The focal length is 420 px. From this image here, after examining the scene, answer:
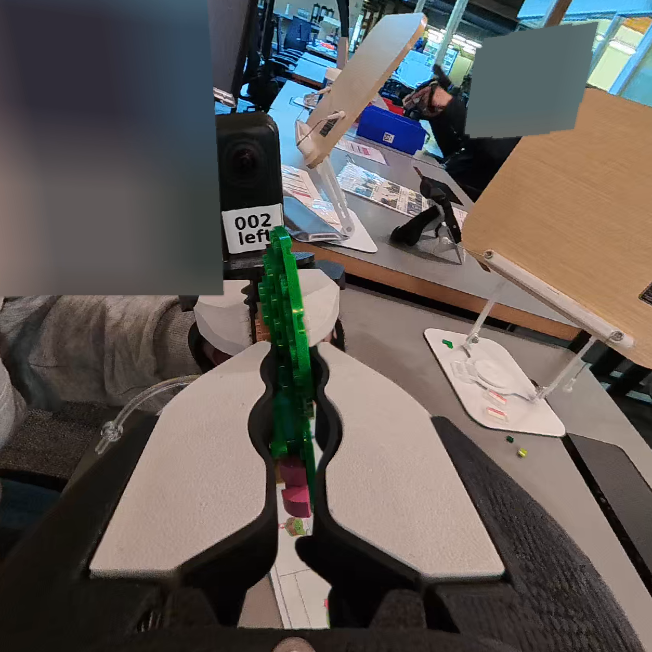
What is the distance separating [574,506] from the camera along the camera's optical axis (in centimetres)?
50.0

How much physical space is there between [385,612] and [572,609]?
27mm

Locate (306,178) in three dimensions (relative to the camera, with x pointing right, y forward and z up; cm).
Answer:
(-5.4, 108.3, 35.5)

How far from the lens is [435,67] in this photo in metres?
2.153

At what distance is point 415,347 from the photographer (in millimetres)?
687

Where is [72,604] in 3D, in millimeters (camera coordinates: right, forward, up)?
(-36, 53, -40)

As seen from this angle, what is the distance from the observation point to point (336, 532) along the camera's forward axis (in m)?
0.067

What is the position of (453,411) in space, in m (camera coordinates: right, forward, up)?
(0.172, 0.577, -0.121)

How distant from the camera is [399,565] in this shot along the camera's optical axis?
62 millimetres

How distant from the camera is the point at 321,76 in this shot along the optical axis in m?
3.785

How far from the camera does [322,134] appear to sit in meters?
0.710

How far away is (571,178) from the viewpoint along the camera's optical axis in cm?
59.0

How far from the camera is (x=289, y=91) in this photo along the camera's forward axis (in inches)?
90.43

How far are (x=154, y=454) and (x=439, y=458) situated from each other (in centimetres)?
5.7
